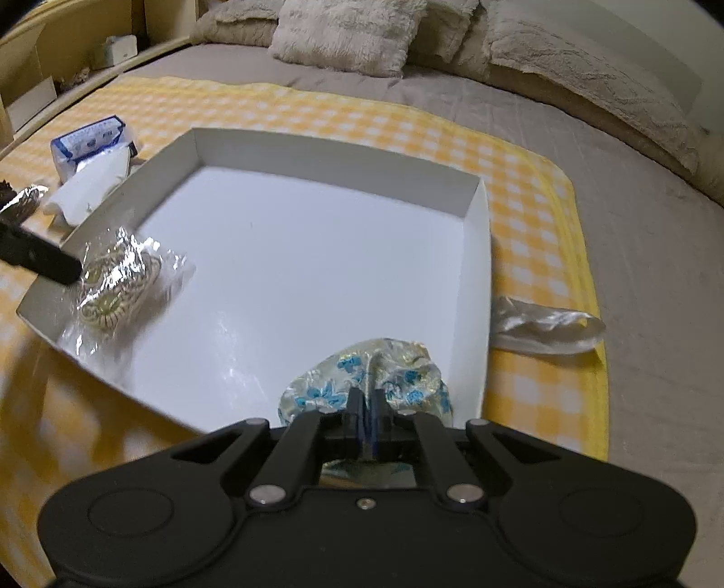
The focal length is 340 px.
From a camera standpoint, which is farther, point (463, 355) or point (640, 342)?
point (640, 342)

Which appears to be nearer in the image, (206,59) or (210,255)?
(210,255)

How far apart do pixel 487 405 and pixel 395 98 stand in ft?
1.726

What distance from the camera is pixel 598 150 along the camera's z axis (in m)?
0.539

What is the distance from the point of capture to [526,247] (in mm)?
314

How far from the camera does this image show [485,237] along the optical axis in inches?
9.40

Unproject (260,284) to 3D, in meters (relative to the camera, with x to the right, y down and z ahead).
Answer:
(-0.083, -0.023, 0.246)

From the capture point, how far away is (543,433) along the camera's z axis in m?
0.201

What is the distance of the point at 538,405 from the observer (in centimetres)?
21.3

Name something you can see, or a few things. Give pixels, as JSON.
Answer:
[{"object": "grey bed", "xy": [655, 225]}]

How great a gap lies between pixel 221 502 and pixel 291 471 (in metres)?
0.017

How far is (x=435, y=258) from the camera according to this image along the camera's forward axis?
0.282 meters

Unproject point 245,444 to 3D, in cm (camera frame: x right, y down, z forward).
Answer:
(-3.0, 3.1, 7.2)

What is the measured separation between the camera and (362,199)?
1.034 feet

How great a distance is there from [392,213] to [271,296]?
142 mm

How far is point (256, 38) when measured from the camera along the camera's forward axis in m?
0.664

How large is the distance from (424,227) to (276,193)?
0.149 meters

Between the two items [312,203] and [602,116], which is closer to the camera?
[312,203]
